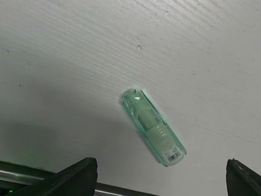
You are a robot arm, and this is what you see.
The distance separating the mint-green marker at (153, 127) from the fingertips is 9 centimetres.
